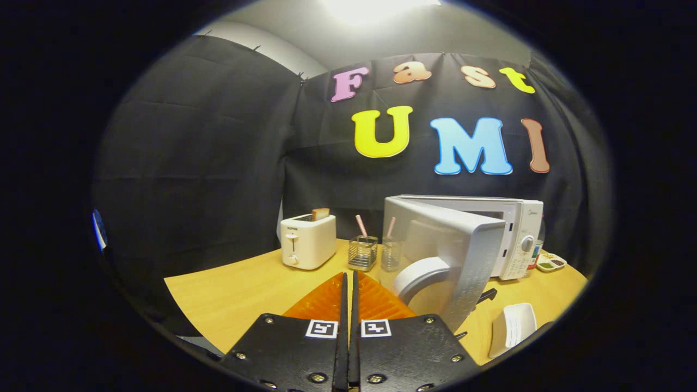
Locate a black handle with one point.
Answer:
(486,295)

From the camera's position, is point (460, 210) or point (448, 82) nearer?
point (460, 210)

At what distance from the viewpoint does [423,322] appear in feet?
0.20

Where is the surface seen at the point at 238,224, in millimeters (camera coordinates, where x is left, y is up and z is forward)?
(579, -121, 767)

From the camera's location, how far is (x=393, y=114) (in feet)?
2.38

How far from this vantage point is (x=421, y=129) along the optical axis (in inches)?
26.54

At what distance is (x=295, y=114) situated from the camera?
980mm

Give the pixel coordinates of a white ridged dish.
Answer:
[514,326]

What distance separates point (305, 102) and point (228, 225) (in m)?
0.96

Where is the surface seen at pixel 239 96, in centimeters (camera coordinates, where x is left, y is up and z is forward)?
(62.1, 67.0, 65.3)

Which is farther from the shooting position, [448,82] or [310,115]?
[310,115]

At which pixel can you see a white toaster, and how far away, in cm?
(307, 240), 47.8 cm

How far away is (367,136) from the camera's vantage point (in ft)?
2.56

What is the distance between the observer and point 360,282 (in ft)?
0.40

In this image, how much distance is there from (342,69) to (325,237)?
1.22 meters

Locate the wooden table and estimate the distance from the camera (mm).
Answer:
(234, 294), 312 mm

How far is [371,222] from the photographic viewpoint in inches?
31.41

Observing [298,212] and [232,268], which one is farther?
[298,212]

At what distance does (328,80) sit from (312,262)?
1.22 metres

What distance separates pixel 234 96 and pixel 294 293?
3.495 ft

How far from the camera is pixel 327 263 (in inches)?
21.87

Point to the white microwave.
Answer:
(514,228)
